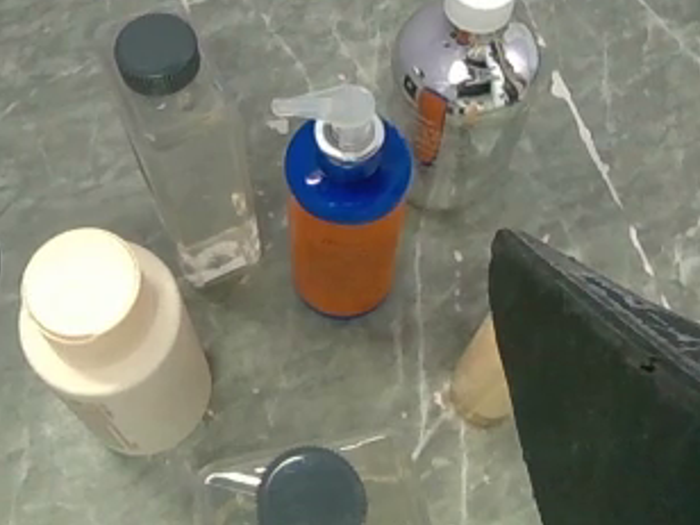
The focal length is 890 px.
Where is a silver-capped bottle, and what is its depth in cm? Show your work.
Position in the image: (464, 60)
Opposite edges: (398, 90), (538, 76)
Size in the image = √((538 - 398)² + (90 - 76)²) = 141 px
Physical size ≈ 6.7 cm
Depth = focal length · physical size / size in the image = 890 · 6.7 / 141 = 42.3 cm
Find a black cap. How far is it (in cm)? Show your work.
Position in the image: (155, 48)
Opposite edges: (114, 53), (198, 53)
Size in the image = 198 - 114 = 84 px
Physical size ≈ 3.5 cm
Depth = focal length · physical size / size in the image = 890 · 3.5 / 84 = 37.1 cm
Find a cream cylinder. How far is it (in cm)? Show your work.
Position in the image: (105, 332)
Opposite edges: (57, 395), (174, 284)
Size in the image = √((174 - 57)² + (395 - 284)²) = 161 px
Physical size ≈ 6.5 cm
Depth = focal length · physical size / size in the image = 890 · 6.5 / 161 = 35.9 cm
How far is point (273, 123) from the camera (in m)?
0.562
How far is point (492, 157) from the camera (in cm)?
47.5
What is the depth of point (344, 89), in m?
0.353
